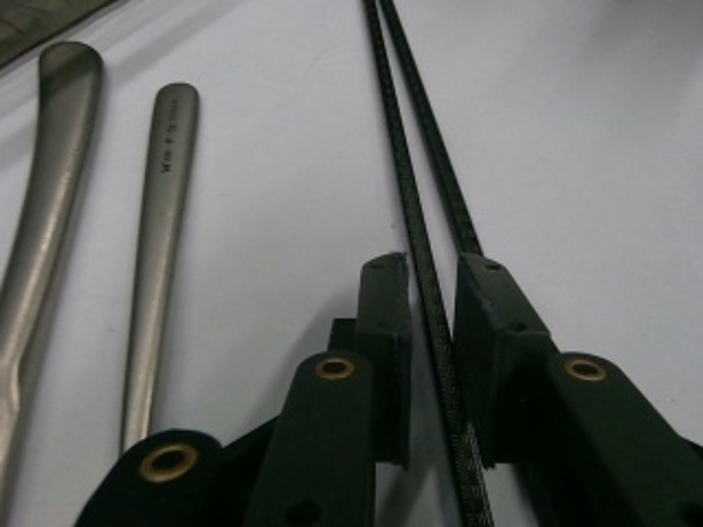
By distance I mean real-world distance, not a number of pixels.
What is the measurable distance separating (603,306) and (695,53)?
0.125 m

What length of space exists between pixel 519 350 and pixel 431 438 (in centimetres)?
3.5

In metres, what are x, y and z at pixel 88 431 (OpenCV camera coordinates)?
(-0.055, 0.035, 0.104)

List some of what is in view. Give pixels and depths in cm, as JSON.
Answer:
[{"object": "single chopstick", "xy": [429, 290], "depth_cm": 10.6}]

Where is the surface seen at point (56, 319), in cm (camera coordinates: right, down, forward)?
(-6.8, 1.3, 11.6)

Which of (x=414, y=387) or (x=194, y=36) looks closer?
(x=414, y=387)

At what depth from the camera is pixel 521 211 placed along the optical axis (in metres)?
0.134

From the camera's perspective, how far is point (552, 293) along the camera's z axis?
12.1 cm

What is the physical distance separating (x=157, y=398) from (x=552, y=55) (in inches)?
6.67

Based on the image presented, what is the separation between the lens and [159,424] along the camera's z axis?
0.342 feet

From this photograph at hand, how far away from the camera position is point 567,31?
177 mm

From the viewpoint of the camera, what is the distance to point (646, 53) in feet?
0.563

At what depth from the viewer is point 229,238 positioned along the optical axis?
12.8 cm

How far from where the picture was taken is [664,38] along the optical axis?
6.96 inches

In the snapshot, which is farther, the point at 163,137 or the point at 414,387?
the point at 163,137

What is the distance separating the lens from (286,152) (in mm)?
144

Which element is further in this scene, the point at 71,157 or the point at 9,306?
the point at 71,157

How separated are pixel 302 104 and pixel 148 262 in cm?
6.9
